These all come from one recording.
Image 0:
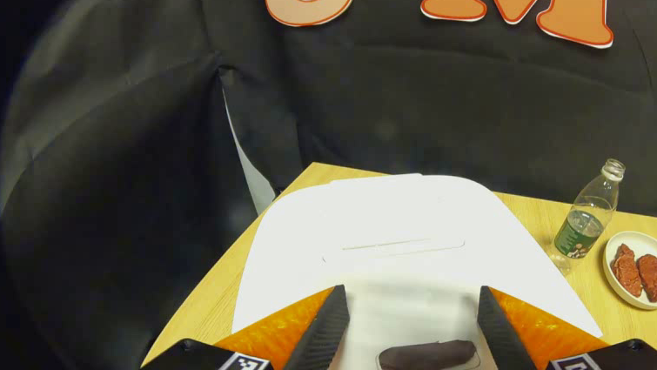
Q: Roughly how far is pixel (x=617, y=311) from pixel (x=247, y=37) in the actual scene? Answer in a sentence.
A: The 3D distance between pixel (x=617, y=311) and pixel (x=247, y=37) comes to 109.7 centimeters.
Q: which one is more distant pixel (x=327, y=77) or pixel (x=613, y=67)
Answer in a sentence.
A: Of pixel (x=327, y=77) and pixel (x=613, y=67), the more distant from the viewpoint is pixel (x=327, y=77).
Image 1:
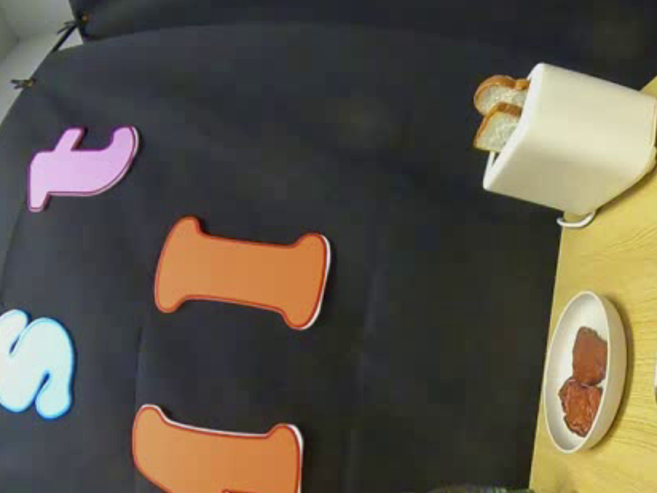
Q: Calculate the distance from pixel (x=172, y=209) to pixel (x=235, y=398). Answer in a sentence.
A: Measured point to point, pixel (x=172, y=209) and pixel (x=235, y=398) are 38.6 centimeters apart.
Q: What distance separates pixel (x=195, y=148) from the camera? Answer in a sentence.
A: From the lens, pixel (x=195, y=148) is about 93.2 centimeters away.
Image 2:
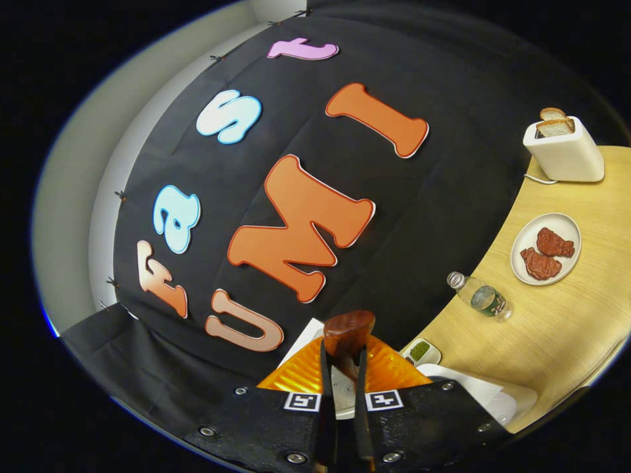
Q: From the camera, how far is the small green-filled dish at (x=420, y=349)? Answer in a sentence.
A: In this image, the depth of the small green-filled dish at (x=420, y=349) is roughly 50.8 centimeters.
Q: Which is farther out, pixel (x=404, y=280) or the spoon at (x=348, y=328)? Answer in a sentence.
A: Of the two, pixel (x=404, y=280) and the spoon at (x=348, y=328), the farther is pixel (x=404, y=280).
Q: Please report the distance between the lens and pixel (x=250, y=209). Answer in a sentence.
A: Pixel (x=250, y=209) has a depth from the camera of 56.2 centimeters.
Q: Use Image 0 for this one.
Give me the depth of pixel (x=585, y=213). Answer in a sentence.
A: The z-distance from the camera to pixel (x=585, y=213) is 23.9 centimeters.
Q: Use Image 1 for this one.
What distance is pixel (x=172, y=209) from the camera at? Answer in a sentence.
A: Pixel (x=172, y=209) sits 90.1 centimeters from the camera.
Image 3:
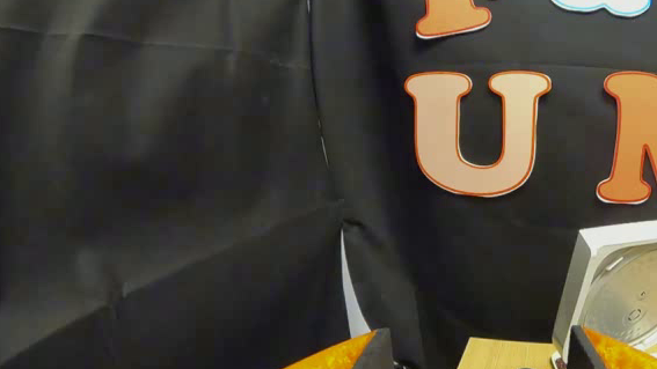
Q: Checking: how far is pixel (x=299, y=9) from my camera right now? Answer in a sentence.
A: The z-distance from the camera to pixel (x=299, y=9) is 91.2 centimeters.
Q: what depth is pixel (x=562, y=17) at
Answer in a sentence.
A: Along the camera's viewing axis, pixel (x=562, y=17) is 59.3 centimeters out.
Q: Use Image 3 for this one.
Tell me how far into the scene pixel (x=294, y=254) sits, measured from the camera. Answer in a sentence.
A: The camera sees pixel (x=294, y=254) at a depth of 83.5 centimeters.
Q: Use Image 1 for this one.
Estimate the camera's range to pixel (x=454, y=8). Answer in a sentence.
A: The z-distance from the camera to pixel (x=454, y=8) is 82.3 centimeters.
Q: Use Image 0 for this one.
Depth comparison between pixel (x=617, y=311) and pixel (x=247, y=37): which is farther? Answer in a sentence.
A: Of the pair pixel (x=617, y=311) and pixel (x=247, y=37), the one farther out is pixel (x=247, y=37).
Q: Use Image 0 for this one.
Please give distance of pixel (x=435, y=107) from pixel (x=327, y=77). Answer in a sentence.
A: Pixel (x=435, y=107) and pixel (x=327, y=77) are 27.8 centimeters apart.
